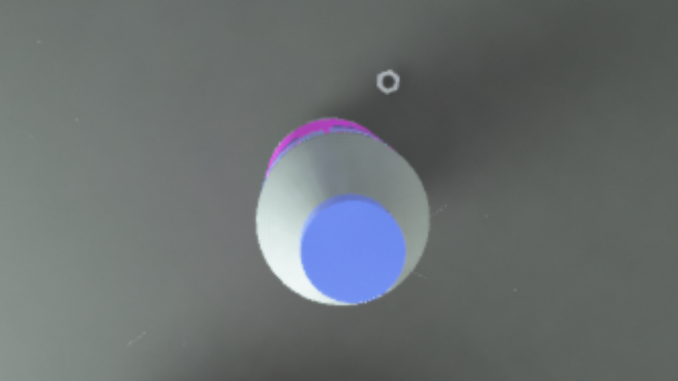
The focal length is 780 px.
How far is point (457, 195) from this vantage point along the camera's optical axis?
1.263 feet

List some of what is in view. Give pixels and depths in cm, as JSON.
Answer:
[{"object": "nut", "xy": [394, 76], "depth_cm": 37.0}, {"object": "bottle", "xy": [343, 226], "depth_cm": 22.3}]

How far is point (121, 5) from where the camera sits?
1.192ft

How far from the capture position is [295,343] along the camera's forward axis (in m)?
0.391

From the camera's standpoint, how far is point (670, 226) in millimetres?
393

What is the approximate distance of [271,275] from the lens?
0.386 m

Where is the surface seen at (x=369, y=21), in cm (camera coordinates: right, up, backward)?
(1.4, 7.8, -37.1)

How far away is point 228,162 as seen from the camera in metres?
0.376

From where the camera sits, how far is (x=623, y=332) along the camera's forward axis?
39.9 centimetres

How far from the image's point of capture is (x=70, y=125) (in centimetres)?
37.0

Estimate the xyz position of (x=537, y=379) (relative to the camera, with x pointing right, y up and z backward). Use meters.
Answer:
(0.100, -0.096, -0.401)
